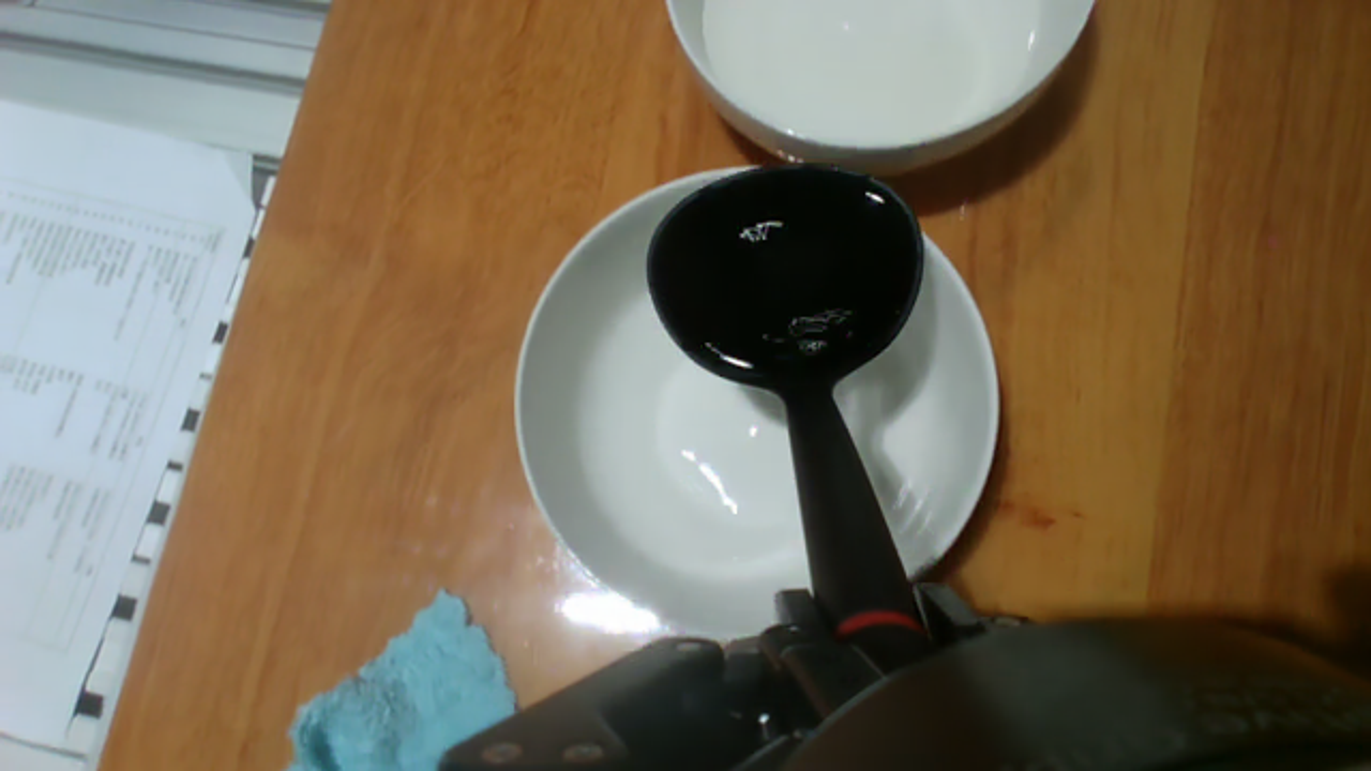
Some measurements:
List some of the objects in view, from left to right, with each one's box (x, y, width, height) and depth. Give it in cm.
- white paper sheet: [0, 103, 255, 642]; 49.4 cm
- blue cloth: [289, 591, 227, 180]; 42.9 cm
- white bowl: [516, 169, 482, 469]; 42.7 cm
- white bowl: [666, 0, 427, 176]; 45.8 cm

